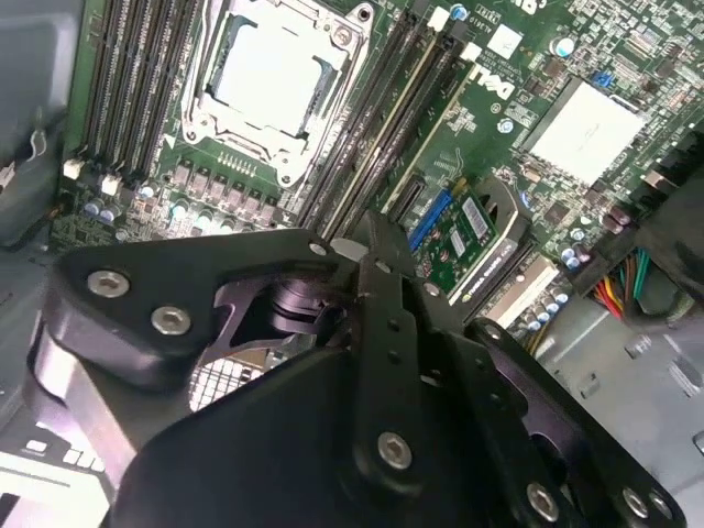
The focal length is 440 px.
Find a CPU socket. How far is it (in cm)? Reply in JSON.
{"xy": [275, 70], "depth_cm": 21.3}
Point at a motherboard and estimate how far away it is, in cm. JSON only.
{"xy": [502, 125], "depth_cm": 23.3}
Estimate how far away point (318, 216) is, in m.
0.265
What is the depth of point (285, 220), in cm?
26.8
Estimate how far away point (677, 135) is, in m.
0.238
